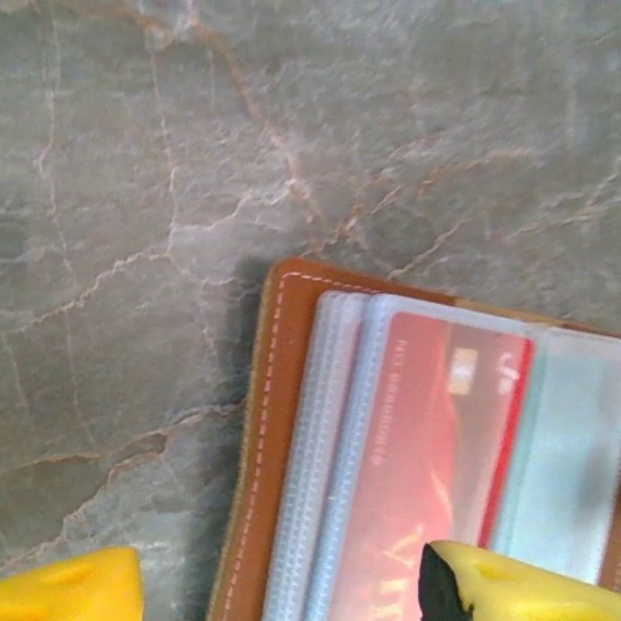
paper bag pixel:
paper bag not found
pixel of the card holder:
column 277, row 400
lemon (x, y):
no lemon in view
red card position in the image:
column 443, row 460
